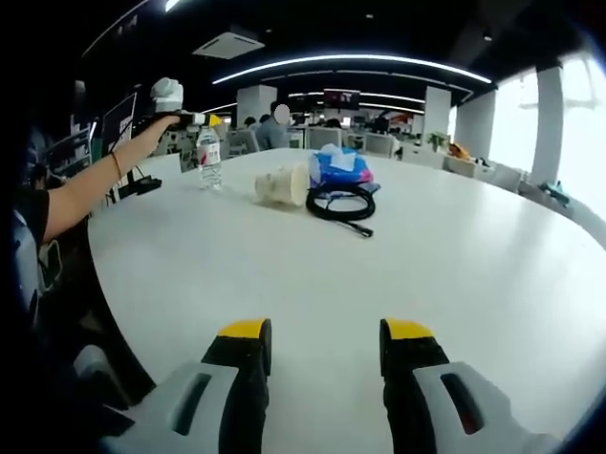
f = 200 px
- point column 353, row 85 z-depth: 434 centimeters
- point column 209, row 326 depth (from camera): 14 centimeters
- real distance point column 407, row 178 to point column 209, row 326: 67 centimeters
